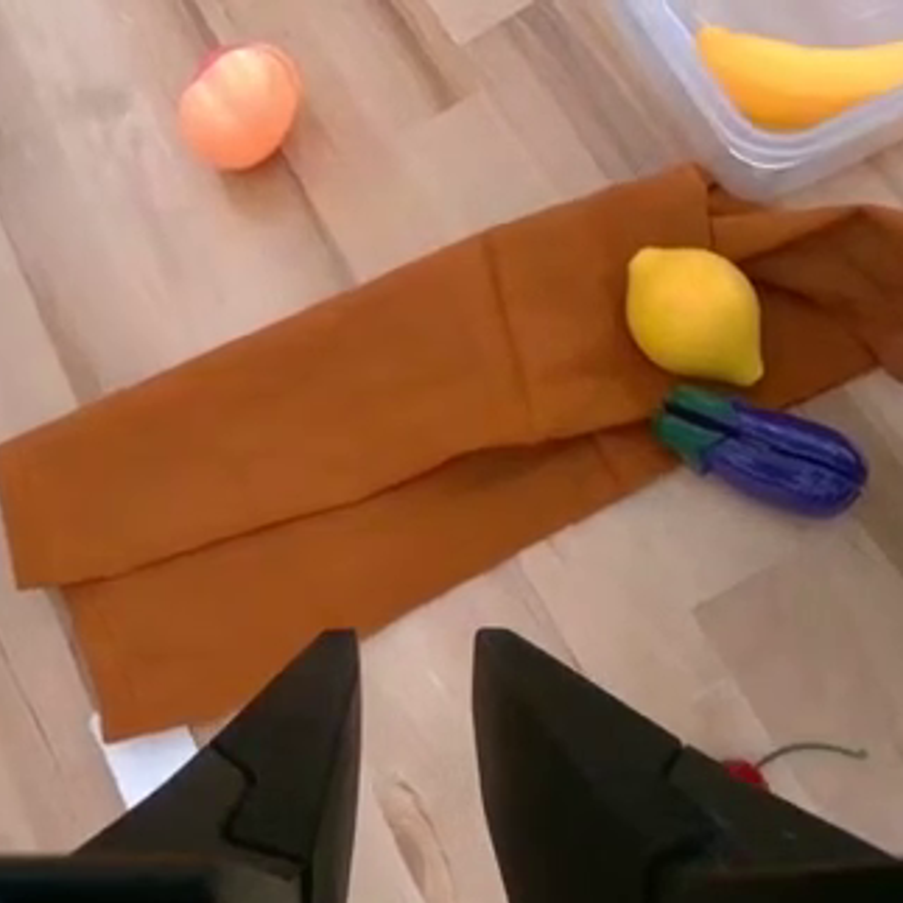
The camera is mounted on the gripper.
**Question:** To tow the eggplant toward the nearer side edge of the picture, do you pull it right?
**Answer:** yes

**Question:** From the camera's point of view, which way should the gripper move to reach the eggplant, left or right?
**Answer:** right

